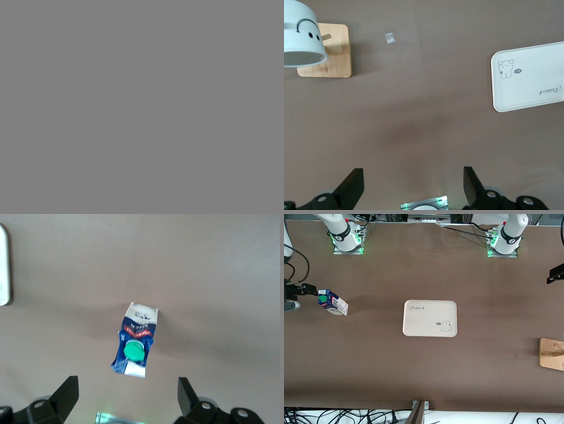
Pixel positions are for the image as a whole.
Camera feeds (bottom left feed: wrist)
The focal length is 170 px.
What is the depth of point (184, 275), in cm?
41.3
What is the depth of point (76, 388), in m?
0.146
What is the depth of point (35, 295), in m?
0.470
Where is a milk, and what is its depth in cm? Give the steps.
Position in the image: (136, 345)
Edge pixels: (119, 335), (152, 344)
Apparent size = √((152 - 119)² + (344 - 335)²) = 34 px
True size ≈ 5.6 cm
Depth = focal length × true size / apparent size = 170 × 5.6 / 34 = 28.0 cm
